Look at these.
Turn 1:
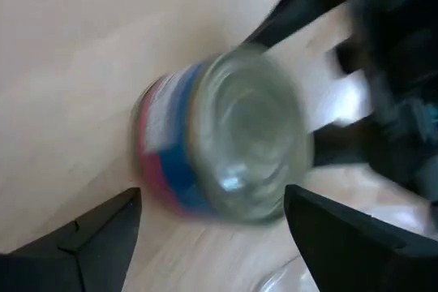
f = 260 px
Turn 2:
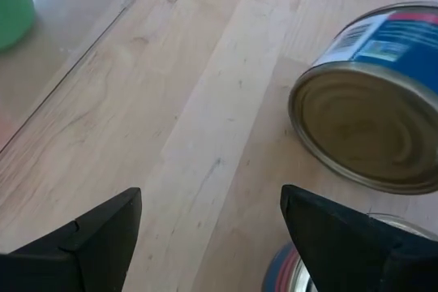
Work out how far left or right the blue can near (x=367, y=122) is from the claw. right: 7.6cm
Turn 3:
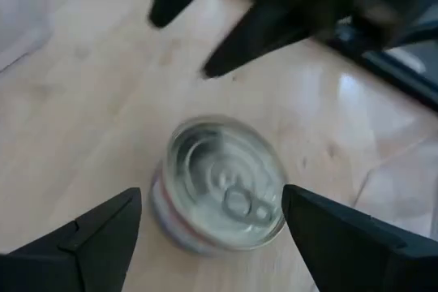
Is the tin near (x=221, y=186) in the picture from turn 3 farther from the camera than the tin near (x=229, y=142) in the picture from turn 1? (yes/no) yes
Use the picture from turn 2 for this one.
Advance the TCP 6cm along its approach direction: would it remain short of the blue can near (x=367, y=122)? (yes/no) no
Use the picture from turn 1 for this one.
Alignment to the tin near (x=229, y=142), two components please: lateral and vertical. right: 0.6cm and up: 2.5cm
